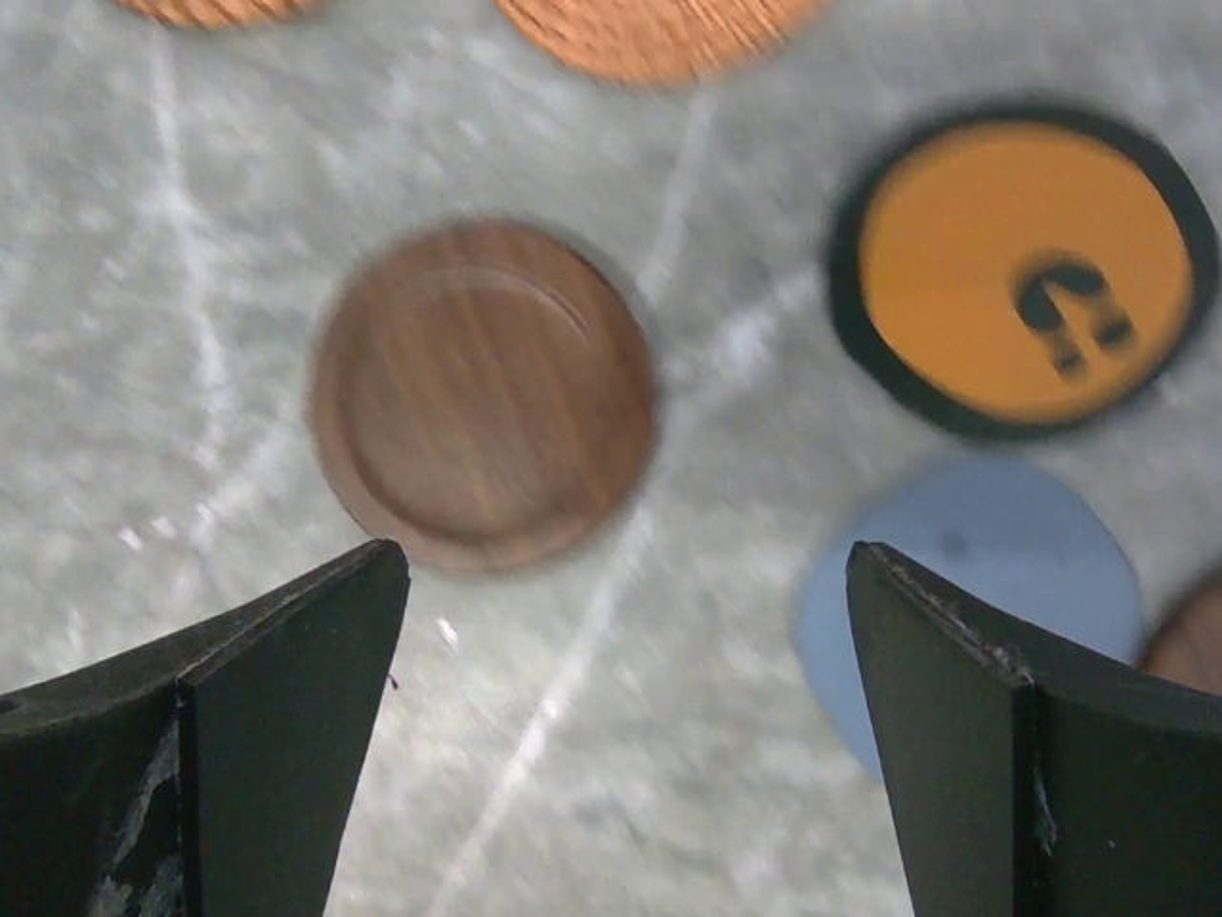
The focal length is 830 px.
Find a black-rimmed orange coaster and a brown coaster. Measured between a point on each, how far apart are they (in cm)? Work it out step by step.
Black-rimmed orange coaster: at (1026, 256), depth: about 19.8 cm
Brown coaster: at (482, 396), depth: about 21.2 cm
Gap across the image: about 13.7 cm
Depth gap = 21.2 - 19.8 = 1.4 cm
Distance = sqrt(gap across the image^2 + depth gap^2) = sqrt(13.7^2 + 1.4^2) = 13.8 cm
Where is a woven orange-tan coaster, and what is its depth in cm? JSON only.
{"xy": [644, 42], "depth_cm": 20.0}
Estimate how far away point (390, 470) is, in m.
0.218
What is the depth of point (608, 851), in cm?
22.5
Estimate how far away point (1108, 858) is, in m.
0.063
